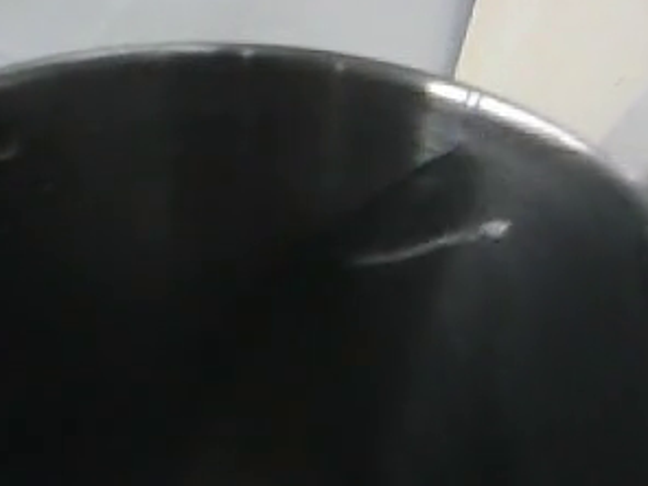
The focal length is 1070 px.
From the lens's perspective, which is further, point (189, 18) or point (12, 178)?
point (189, 18)

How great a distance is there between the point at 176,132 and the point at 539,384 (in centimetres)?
5.1

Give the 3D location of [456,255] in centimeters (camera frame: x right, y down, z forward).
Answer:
(1.6, 0.1, 13.0)

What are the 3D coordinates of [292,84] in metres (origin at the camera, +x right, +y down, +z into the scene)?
(-0.004, -0.019, 0.128)

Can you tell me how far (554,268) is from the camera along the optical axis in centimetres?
12.0

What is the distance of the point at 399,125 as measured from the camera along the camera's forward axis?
0.415ft

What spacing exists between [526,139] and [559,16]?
15.43 inches

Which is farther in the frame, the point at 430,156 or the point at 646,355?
the point at 430,156

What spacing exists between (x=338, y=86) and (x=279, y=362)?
3.9cm

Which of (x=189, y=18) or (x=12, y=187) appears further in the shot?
(x=189, y=18)

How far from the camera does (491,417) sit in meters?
0.131

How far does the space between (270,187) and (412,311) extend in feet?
0.076

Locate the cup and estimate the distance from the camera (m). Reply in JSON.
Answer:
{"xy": [217, 388], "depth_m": 0.145}

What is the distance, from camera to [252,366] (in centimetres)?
14.4

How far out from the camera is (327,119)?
12.9 cm

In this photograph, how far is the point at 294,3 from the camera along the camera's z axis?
1.623ft

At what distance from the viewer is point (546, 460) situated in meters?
0.123

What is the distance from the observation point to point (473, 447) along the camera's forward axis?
5.25 inches
